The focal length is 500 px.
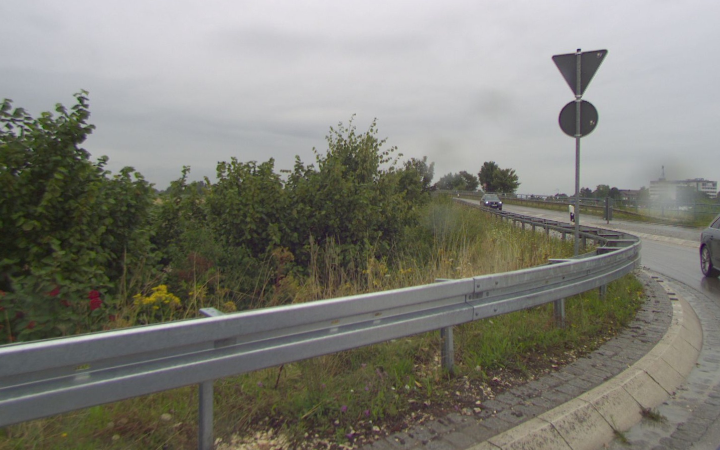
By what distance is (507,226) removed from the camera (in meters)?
20.5

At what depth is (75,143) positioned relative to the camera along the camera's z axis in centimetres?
626

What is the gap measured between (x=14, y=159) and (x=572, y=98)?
26.6ft

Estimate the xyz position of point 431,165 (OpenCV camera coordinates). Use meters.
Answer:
(7.04, -5.70, 49.37)

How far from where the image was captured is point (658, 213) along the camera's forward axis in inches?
1463

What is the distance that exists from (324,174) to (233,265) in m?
2.81

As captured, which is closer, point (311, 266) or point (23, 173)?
point (23, 173)

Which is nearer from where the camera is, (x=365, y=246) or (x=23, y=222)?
(x=23, y=222)

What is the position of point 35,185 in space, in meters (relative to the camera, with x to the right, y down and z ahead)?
(-3.65, -0.42, 5.47)

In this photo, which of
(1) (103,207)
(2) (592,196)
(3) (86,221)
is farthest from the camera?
(2) (592,196)

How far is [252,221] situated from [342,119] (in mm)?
3270

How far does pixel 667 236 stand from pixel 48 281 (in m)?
21.4

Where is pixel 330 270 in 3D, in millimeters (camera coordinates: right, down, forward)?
(-509, 737, 8583)

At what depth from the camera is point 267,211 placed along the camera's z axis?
829cm

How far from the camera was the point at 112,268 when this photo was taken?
657 centimetres

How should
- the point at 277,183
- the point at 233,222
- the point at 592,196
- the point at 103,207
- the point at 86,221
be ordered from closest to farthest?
the point at 86,221
the point at 103,207
the point at 233,222
the point at 277,183
the point at 592,196

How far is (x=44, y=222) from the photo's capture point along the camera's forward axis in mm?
5305

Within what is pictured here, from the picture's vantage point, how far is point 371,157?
9831 mm

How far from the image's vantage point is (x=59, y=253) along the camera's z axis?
5621 millimetres

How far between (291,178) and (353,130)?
176cm

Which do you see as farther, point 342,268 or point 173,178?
point 173,178

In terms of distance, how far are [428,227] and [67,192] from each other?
28.5 feet

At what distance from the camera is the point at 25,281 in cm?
529
